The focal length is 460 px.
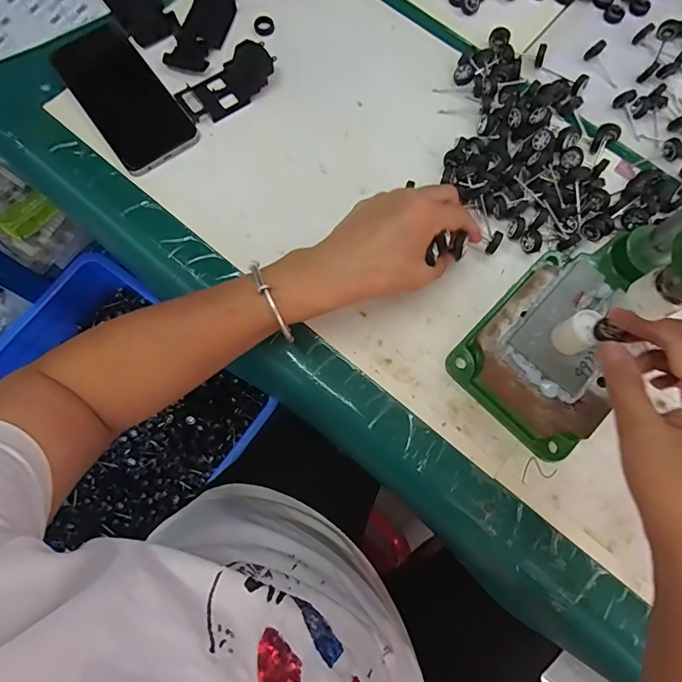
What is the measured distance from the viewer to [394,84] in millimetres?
448

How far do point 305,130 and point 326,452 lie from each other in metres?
0.363

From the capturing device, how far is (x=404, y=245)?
1.047ft

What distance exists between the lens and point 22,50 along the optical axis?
447mm

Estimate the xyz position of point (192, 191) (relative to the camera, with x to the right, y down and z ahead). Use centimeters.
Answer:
(-13.3, -13.5, 40.9)

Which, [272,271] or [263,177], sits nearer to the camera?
[272,271]

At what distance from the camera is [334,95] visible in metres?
0.442

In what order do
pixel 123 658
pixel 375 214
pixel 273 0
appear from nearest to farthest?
pixel 123 658 < pixel 375 214 < pixel 273 0

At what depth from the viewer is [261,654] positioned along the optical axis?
229 millimetres

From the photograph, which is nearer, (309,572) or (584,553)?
(584,553)

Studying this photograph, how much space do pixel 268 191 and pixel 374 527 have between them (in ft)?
2.320

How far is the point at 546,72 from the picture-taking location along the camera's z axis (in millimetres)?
453

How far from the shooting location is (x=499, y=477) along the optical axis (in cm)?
35.5

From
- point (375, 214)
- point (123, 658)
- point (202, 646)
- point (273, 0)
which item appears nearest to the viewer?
point (123, 658)

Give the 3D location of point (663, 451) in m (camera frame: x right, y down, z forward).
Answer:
(0.178, 0.061, 0.250)

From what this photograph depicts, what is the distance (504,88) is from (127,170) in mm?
360

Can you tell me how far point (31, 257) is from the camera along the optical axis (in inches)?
32.33

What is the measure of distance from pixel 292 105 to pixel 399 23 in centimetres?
15.1

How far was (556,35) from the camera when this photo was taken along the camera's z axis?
46.9 centimetres

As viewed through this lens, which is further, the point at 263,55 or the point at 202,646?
the point at 263,55

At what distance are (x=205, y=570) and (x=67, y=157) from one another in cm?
38.6

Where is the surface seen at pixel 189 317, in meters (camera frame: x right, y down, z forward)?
(-0.107, -0.016, 0.323)

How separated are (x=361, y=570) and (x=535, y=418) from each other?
0.866ft
